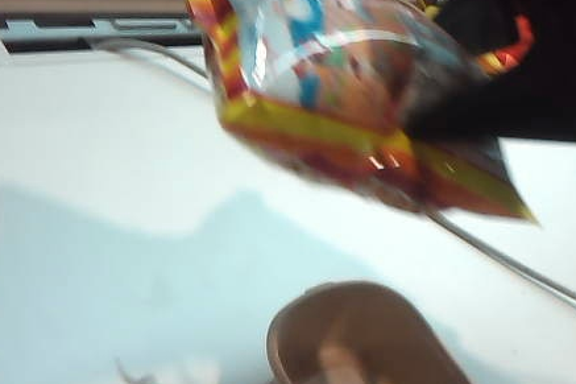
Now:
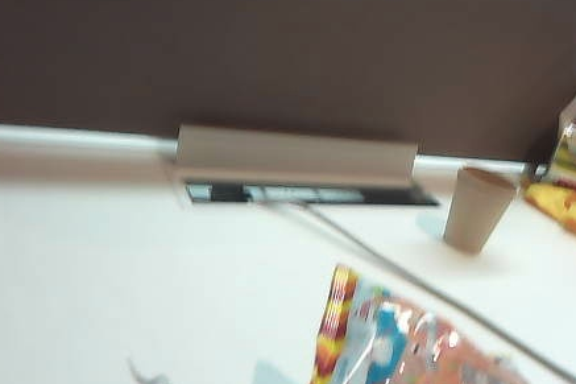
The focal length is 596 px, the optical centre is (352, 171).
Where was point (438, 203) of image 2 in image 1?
hidden
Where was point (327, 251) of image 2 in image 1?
[205, 113]
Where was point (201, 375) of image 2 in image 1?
[58, 322]
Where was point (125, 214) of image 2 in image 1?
out of view
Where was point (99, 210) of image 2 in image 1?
out of view
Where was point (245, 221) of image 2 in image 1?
[90, 76]
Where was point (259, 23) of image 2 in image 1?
out of view
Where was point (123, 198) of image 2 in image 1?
out of view
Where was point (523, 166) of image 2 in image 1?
out of view
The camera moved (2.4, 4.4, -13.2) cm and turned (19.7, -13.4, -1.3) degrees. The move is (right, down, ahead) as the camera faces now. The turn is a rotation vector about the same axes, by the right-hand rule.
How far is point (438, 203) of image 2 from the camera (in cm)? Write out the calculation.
Same point in image 1: hidden, so can't triangulate
Estimated depth ≈ 88.8 cm
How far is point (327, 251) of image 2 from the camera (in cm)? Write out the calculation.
Same point in image 1: (205, 113)
Lens distortion: small
Without the rotation = (205, 113) rotated by (-19.7, 13.4, 1.3) degrees = (346, 319)
Parallax in y = 319 - 251 = 68 px
Pixels from centre = 319 - 171 = 148 px
Depth = (focal length · move down - pixels from centre · move ahead) / parallax = (596 · 4.4 - 148 · (-13.2)) / 68 = (2622.4 - (-1953.6)) / 68 = 4576 / 68 = 67.3 cm
